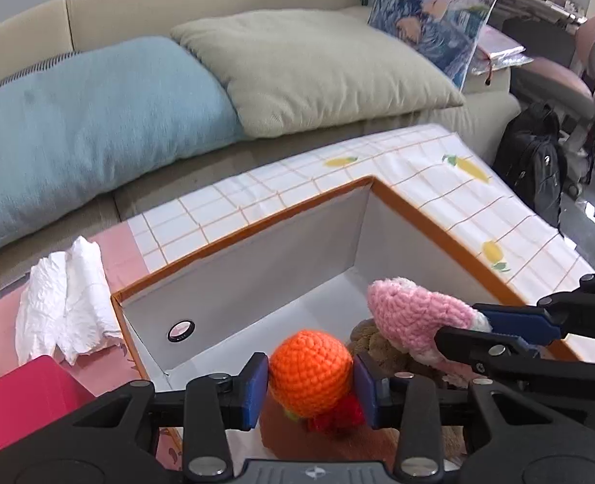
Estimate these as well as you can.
**Question:** closer one? the orange crochet ball seen at 310,371 / the spot at pixel 94,352
**Answer:** The orange crochet ball seen at 310,371 is closer.

